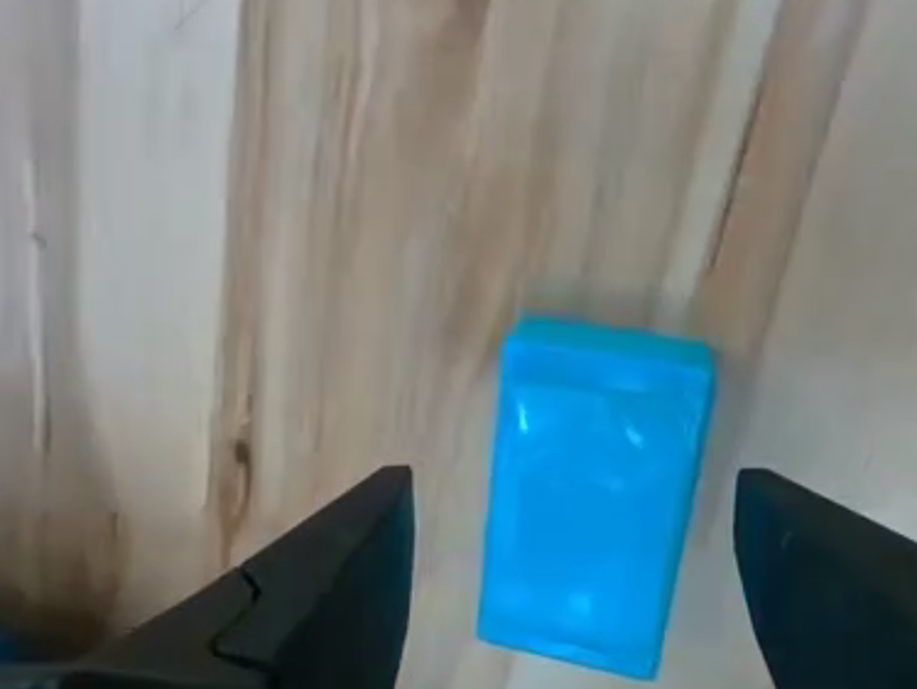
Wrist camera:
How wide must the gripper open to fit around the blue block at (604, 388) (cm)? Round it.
It measures about 4 centimeters.
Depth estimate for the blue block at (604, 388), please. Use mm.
Its depth is about 139 millimeters.
